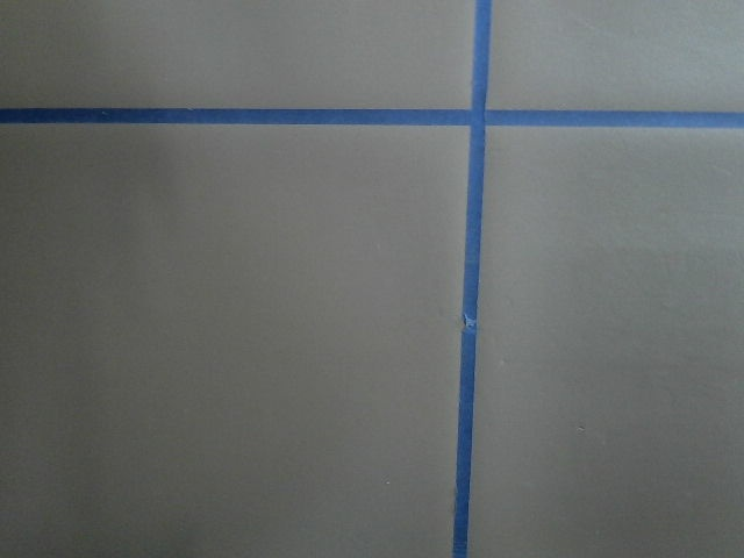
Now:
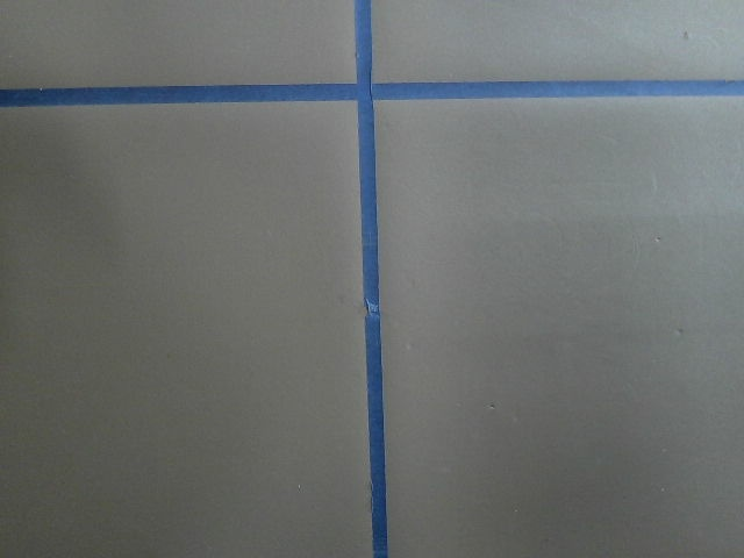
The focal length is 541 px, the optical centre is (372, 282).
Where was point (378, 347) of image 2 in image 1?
[472, 360]
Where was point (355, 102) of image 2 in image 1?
[467, 128]
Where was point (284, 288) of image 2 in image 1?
[388, 298]
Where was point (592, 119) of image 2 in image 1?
[707, 150]
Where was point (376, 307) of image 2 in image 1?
[473, 322]
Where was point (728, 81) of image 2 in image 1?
out of view
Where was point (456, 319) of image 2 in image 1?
[551, 339]
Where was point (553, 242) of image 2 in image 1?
[657, 271]
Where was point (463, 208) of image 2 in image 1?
[566, 233]
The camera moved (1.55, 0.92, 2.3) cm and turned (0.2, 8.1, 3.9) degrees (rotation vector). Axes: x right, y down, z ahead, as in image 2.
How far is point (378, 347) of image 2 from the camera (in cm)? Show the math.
Match in image 1: (472, 360)
Lens distortion: small
With the camera's turn undone = (472, 360) rotated by (-0.2, -8.1, -3.9) degrees = (400, 356)
Parallax in x = 400 − 378 = 22 px
Pixels from centre = 400 − 372 = 28 px
Depth = (focal length × move right − pixels from centre × move ahead) / parallax = (541 × 1.55 − 28 × 2.3) / 22 = (838.55 − 64.4) / 22 = 774.15 / 22 = 35.2 cm
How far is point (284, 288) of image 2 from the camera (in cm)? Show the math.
Match in image 1: (388, 298)
Lens distortion: small
With the camera's turn undone = (388, 298) rotated by (-0.2, -8.1, -3.9) degrees = (312, 301)
Parallax in x = 312 − 284 = 28 px
Pixels from centre = 312 − 372 = -60 px
Depth = (focal length × move right − pixels from centre × move ahead) / parallax = (541 × 1.55 − (-60) × 2.3) / 28 = (838.55 − (-138)) / 28 = 976.55 / 28 = 34.9 cm
